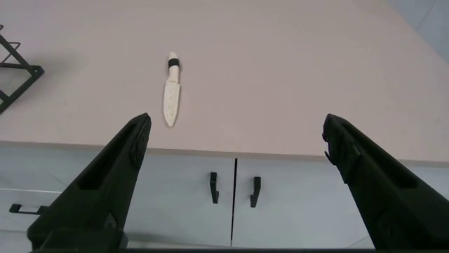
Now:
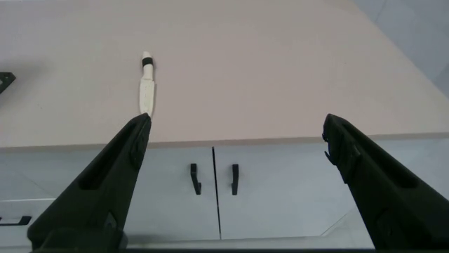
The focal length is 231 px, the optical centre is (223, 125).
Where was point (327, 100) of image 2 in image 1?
[364, 117]
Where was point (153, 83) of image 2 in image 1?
[179, 86]
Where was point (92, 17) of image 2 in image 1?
[122, 15]
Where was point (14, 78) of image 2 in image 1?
[43, 72]
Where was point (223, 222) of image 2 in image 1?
[236, 231]
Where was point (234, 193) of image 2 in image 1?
[253, 205]
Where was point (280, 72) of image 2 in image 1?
[313, 83]
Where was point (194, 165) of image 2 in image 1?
[214, 174]
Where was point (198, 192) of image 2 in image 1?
[215, 201]
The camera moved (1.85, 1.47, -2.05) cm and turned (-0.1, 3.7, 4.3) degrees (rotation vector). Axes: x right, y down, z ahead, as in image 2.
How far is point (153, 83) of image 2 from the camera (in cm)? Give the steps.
Match in image 1: (179, 86)
Lens distortion: small
With the camera's turn undone = (179, 86) rotated by (0.1, -3.7, -4.3) degrees = (160, 89)
Disparity in x = 160 - 153 = 7 px, too small to triangulate
Depth by eye ≈ 44.0 cm
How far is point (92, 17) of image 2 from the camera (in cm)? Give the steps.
Match in image 1: (122, 15)
Lens distortion: small
With the camera's turn undone = (122, 15) rotated by (0.1, -3.7, -4.3) degrees = (95, 20)
Disparity in x = 95 - 92 = 3 px, too small to triangulate
Depth by eye ≈ 59.1 cm
